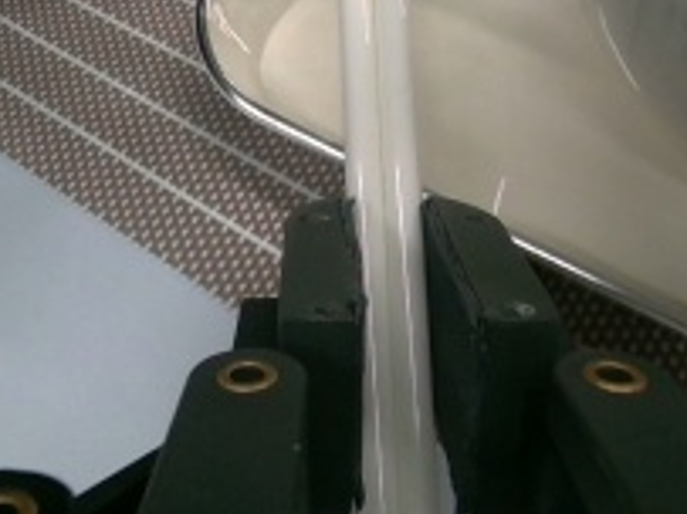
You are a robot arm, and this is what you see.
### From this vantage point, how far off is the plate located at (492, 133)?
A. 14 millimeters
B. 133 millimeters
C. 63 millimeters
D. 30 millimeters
B

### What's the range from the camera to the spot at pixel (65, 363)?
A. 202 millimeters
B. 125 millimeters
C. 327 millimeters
B

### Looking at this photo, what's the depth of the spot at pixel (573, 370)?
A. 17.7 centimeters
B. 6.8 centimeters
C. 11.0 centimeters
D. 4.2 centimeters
B

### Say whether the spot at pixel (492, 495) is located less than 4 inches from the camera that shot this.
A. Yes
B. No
A

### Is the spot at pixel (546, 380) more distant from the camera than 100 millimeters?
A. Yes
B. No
B

